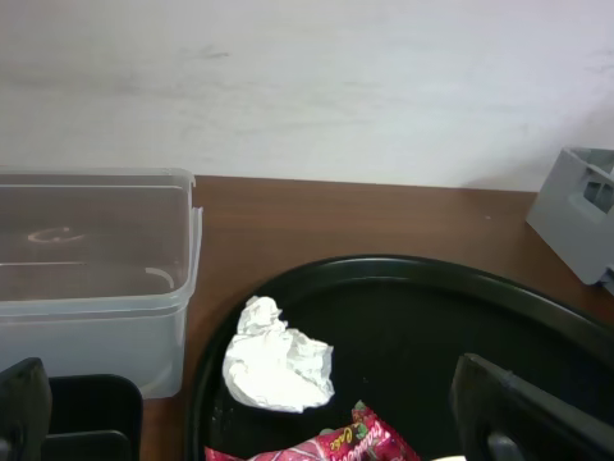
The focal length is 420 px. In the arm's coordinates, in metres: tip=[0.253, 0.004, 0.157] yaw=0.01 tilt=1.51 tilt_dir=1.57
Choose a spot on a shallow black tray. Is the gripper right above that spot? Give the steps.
Shallow black tray: at (404, 313)
Going straight down, the gripper lands: below the image
Offset right in the image ≈ 0.147 m
Offset up in the image ≈ 0.226 m
Image right, in the arm's axes = (cos(yaw), sin(yaw)) = (cos(0.01), sin(0.01)) = (1.000, 0.010)
Image up, in the arm's axes = (-sin(yaw), cos(yaw)) = (-0.010, 1.000)
Move = offset right · image right + offset up · image up = 0.147 · (1.000, 0.010) + 0.226 · (-0.010, 1.000) = (0.145, 0.227) m
New position = tip + move = (0.253, 0.004) + (0.145, 0.227) = (0.398, 0.231) m
Distance to move = √(0.145² + 0.227²) = 0.269 m
Lined up (within 0.02 m)? 0.269 ≥ 0.02, so no
